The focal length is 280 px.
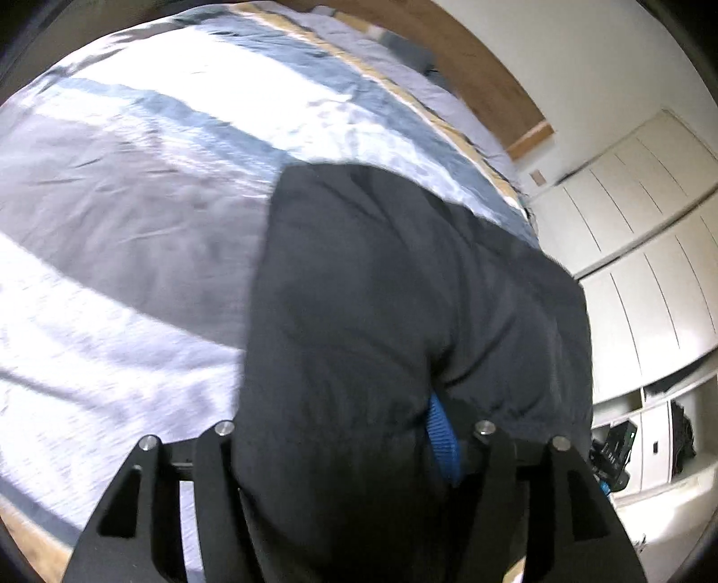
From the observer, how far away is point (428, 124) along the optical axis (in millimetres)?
791

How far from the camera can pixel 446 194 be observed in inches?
22.45

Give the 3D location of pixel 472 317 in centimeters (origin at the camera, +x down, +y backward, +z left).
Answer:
(0.8, -13.1, -5.9)

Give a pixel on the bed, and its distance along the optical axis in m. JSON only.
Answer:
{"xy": [135, 202], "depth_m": 0.169}

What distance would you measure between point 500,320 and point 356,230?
0.290ft

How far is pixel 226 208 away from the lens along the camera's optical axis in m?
0.231

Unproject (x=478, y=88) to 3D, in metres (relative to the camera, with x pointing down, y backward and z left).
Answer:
(-1.208, -1.112, -0.699)

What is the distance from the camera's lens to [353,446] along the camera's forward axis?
3.06 inches

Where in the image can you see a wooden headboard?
[494,67]

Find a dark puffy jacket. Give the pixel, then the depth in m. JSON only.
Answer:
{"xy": [404, 314], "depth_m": 0.114}

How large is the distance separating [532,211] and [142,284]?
2.342 m

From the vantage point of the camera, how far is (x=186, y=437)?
142 mm

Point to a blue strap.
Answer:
[442, 444]

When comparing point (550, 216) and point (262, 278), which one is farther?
point (550, 216)

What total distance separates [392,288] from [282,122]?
356mm

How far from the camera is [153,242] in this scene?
0.569 feet

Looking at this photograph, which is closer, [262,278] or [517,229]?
[262,278]

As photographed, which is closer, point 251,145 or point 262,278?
point 262,278

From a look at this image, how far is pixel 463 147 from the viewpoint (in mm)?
957

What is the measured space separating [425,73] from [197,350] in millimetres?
1556

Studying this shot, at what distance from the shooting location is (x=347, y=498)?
6.5 cm
